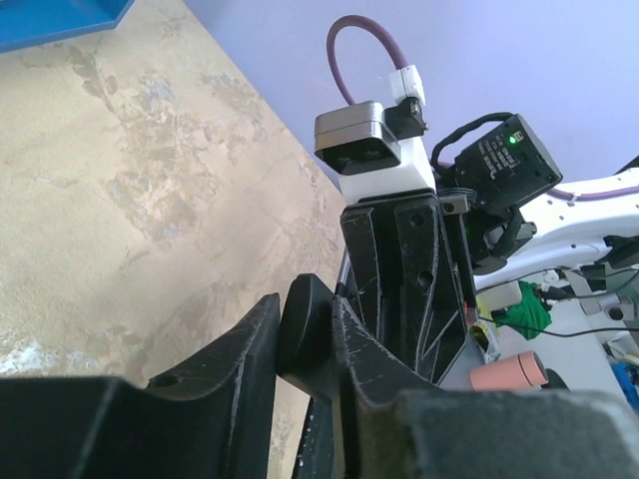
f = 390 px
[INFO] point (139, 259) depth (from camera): 335 millimeters
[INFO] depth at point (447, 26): 586 millimeters
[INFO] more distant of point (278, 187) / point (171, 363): point (278, 187)
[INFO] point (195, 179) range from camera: 438 millimeters
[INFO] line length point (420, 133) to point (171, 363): 259 millimeters
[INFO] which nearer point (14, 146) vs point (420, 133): point (420, 133)
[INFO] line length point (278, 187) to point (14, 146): 325 millimeters
